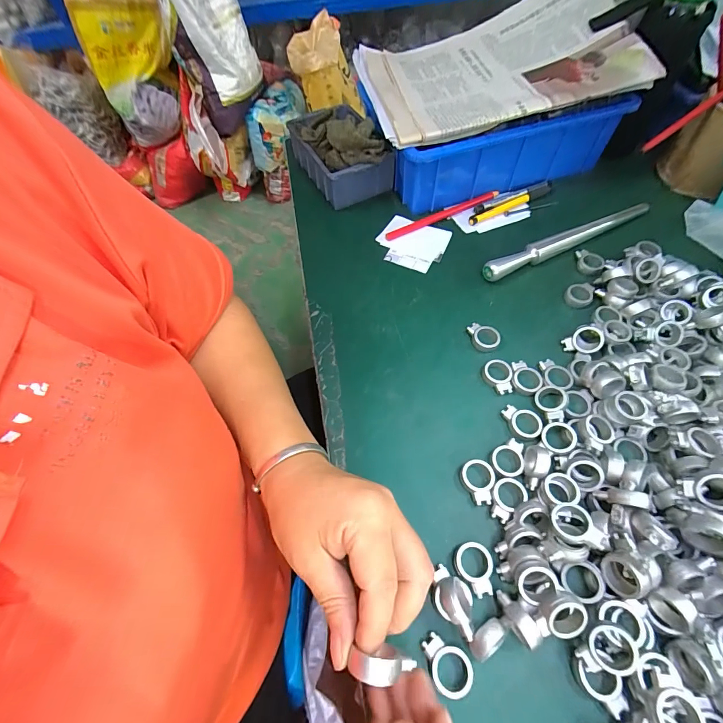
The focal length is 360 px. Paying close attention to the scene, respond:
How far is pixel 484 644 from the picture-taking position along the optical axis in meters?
0.223

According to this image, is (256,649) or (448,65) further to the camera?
(448,65)

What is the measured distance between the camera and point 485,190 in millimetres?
474

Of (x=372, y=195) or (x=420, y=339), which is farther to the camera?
(x=372, y=195)

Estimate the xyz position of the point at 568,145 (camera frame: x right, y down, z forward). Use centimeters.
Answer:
(25.2, -26.3, 43.5)

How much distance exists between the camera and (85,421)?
0.149 m

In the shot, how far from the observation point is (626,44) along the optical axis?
383 mm

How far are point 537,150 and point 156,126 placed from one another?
1.748 meters

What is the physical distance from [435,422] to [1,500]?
10.73 inches

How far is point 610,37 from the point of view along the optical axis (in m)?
0.391

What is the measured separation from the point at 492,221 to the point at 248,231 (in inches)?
57.51

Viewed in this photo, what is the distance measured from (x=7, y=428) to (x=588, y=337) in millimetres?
419

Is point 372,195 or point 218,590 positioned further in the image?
point 372,195

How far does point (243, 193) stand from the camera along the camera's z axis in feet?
5.727

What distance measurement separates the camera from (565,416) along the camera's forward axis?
0.310 m

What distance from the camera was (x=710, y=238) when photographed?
33.2cm

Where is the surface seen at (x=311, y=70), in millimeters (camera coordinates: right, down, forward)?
(-220, -1281, 1568)

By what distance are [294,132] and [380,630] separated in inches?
21.74

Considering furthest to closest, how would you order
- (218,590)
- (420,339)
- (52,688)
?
(420,339) > (218,590) > (52,688)

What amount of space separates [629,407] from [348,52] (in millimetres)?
2749

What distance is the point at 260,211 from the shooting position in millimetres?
1691

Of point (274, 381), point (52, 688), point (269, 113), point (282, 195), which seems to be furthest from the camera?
point (282, 195)

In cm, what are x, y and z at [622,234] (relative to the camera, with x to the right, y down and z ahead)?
(31.3, -15.2, 42.8)
